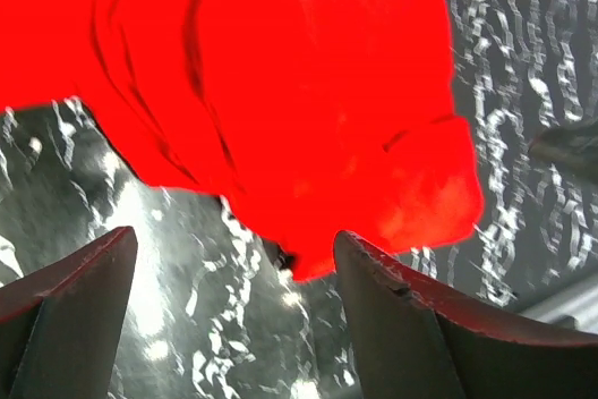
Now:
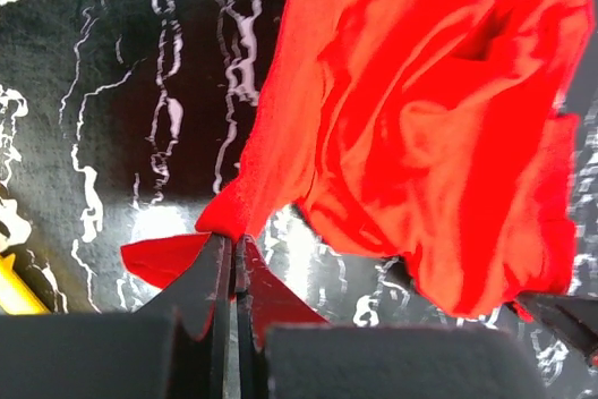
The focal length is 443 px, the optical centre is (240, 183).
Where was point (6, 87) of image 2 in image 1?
out of view
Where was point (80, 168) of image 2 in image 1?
out of view
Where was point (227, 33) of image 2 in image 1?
out of view
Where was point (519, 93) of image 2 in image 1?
out of view
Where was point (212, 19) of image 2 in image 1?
out of view
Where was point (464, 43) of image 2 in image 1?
out of view
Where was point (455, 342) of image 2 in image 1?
on the gripper
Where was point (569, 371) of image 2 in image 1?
[525, 251]
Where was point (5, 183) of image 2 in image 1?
out of view
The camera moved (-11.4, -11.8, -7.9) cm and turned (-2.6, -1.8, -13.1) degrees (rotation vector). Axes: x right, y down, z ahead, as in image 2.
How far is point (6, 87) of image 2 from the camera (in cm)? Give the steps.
Same point in image 1: out of view, so can't triangulate
Depth ≈ 26.7 cm
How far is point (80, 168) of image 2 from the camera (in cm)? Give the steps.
Same point in image 1: out of view, so can't triangulate
Depth ≈ 29.3 cm
